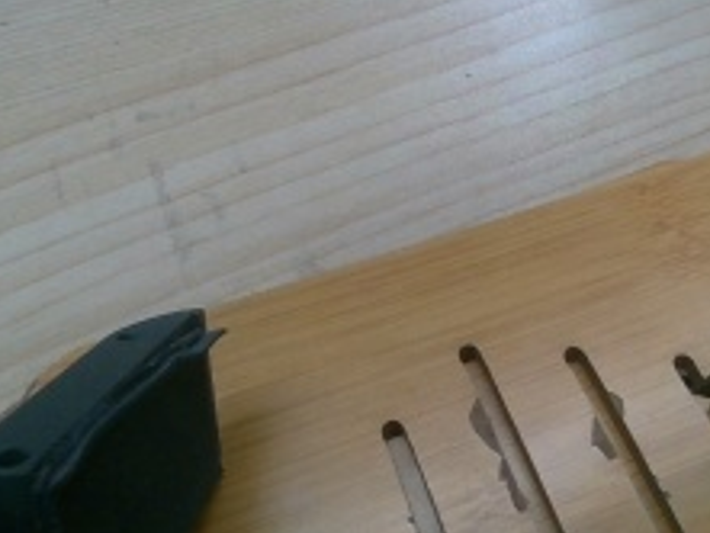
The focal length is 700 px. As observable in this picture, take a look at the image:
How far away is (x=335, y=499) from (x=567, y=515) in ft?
0.11

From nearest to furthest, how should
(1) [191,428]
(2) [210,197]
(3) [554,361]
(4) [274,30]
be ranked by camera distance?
(1) [191,428], (3) [554,361], (2) [210,197], (4) [274,30]

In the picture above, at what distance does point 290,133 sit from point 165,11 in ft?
0.18

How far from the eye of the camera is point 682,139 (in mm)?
138

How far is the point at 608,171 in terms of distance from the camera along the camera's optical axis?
0.14 meters

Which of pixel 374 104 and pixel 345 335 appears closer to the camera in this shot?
pixel 345 335

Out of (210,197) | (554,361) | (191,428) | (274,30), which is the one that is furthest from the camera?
(274,30)

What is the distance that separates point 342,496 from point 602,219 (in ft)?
0.21

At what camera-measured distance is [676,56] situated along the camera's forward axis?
0.15m

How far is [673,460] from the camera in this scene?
0.09 m

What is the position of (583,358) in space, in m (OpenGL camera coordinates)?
(0.036, -0.014, -0.106)

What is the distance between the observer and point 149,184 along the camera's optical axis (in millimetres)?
146

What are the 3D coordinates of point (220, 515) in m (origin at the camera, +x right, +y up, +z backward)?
(-0.019, -0.035, -0.098)

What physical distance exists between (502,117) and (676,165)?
3.8cm

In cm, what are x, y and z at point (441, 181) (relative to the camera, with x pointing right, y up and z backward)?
(1.7, 1.7, -13.8)

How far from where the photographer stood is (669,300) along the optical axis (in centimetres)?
10.9

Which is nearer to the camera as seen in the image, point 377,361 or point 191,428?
point 191,428

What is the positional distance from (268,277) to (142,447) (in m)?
0.06

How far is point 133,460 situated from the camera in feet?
0.24

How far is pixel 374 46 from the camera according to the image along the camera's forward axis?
16.3 cm

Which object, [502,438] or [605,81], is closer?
[502,438]

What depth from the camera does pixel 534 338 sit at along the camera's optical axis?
0.11 metres
